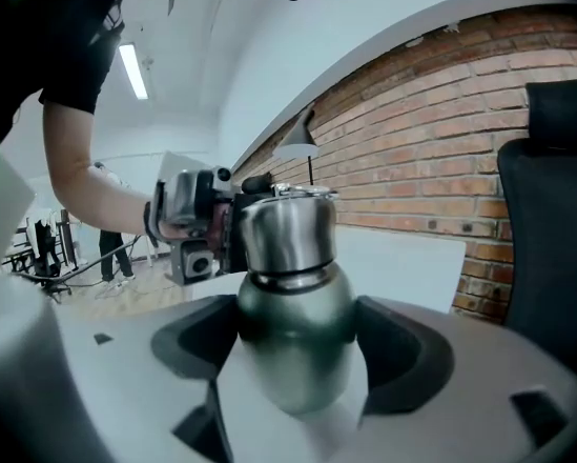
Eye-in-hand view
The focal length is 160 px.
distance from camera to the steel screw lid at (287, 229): 8 cm.
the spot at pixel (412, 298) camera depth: 21 cm.
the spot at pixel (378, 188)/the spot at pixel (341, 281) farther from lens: The spot at pixel (378, 188).
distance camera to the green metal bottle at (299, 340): 8 cm.
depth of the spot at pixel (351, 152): 60 cm.
